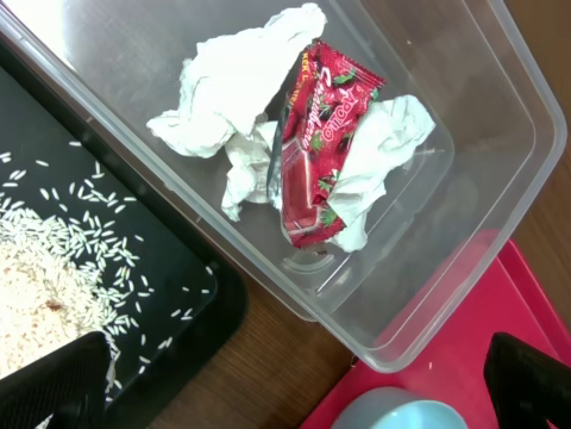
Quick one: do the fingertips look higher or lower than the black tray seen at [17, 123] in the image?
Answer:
lower
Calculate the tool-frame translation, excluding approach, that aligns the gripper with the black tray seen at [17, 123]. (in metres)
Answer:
0.154 metres to the left, 0.026 metres up
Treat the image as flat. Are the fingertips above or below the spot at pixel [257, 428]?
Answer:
above
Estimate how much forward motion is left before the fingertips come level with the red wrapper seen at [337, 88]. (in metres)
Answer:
0.181 metres
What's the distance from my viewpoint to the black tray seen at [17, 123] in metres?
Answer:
0.208 metres
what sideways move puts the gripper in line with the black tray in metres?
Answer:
0.154 metres to the left
